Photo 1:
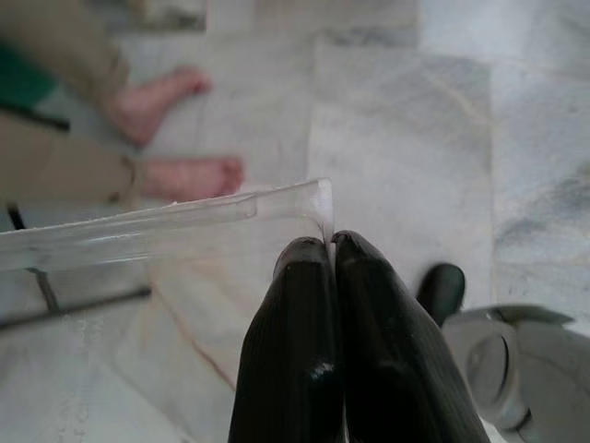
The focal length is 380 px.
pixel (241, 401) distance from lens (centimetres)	6.0
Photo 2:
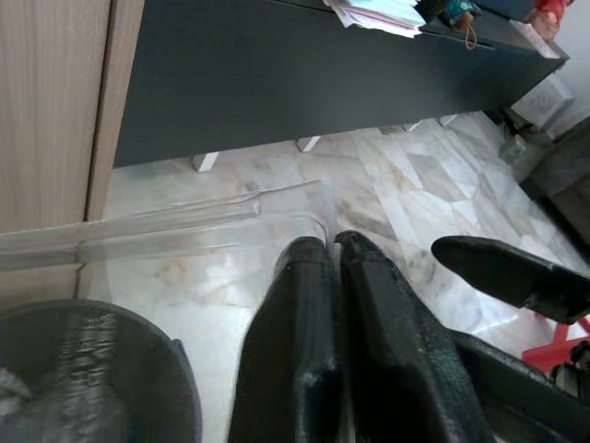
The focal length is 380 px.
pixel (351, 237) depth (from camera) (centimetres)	9.2
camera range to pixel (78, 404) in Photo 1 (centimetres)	77.3
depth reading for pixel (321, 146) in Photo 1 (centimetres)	70.2
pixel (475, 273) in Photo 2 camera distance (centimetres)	19.8
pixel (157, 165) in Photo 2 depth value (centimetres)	89.6
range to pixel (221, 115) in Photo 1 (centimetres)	74.7
